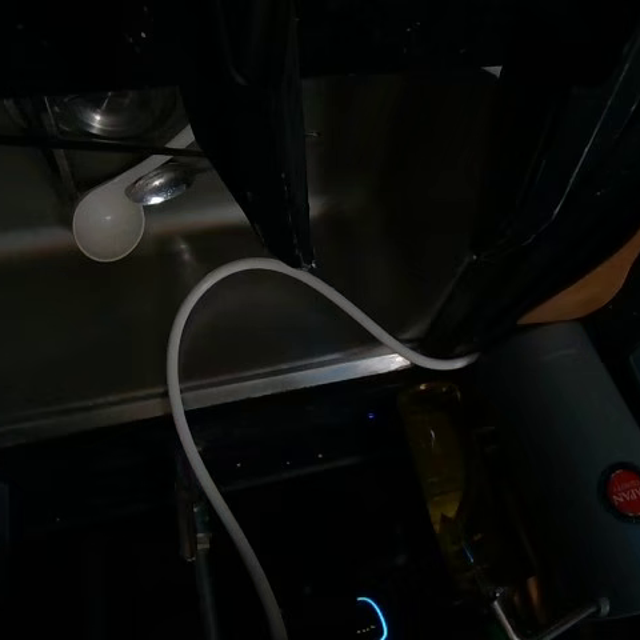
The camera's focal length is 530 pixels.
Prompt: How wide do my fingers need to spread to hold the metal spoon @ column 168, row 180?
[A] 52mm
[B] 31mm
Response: [B]

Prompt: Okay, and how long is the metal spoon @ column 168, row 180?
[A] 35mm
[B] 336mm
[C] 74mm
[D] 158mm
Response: [C]

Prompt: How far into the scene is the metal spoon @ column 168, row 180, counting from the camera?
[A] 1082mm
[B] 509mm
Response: [B]

